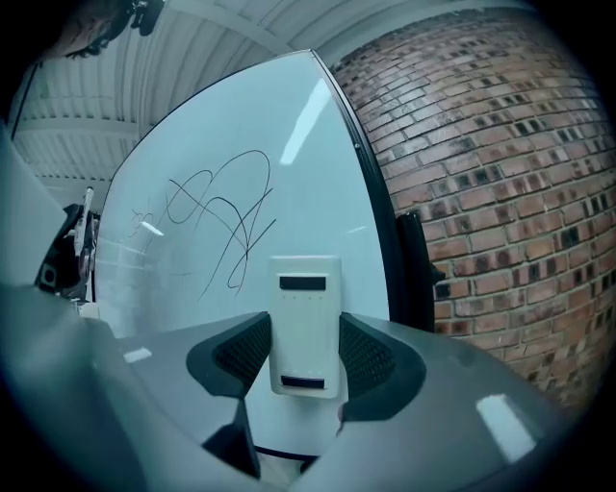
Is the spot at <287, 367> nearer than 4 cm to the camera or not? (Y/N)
N
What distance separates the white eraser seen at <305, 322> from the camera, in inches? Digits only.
3.6
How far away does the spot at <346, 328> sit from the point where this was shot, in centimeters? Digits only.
8.1
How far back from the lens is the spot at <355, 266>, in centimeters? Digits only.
12.4
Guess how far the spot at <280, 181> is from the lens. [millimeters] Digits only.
150
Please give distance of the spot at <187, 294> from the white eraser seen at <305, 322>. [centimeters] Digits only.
16.6
